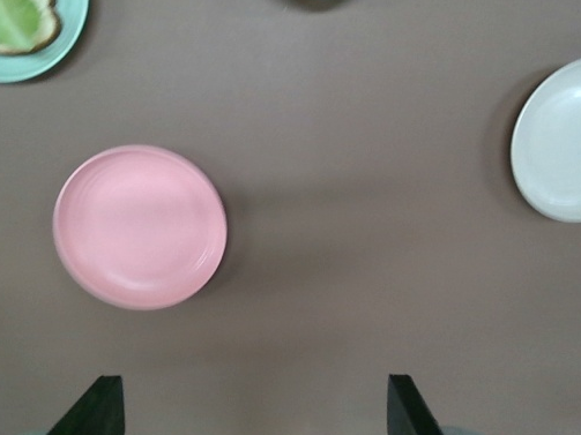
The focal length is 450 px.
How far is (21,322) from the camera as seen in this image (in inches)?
22.26

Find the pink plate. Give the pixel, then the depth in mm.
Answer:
(140,226), 543 mm

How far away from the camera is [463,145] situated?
1.807ft

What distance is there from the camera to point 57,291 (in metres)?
0.559

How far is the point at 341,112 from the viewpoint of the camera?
530mm

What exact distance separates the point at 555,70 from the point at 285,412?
1.846 ft

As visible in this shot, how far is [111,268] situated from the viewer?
0.552 meters

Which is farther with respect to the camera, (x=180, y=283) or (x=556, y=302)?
(x=556, y=302)

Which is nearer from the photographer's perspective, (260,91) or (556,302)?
(260,91)

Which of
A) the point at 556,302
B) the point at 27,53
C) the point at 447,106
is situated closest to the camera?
the point at 27,53

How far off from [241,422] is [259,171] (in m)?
0.357

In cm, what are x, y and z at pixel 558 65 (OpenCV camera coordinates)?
(32.1, -18.3, 53.4)

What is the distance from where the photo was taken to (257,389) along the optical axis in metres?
0.615

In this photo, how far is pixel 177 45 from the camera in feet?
1.631

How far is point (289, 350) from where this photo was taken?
60.4cm

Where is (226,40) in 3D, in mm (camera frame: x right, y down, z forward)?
(-71, -199, 500)

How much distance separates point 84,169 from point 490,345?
22.69 inches

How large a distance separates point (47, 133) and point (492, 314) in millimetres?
611
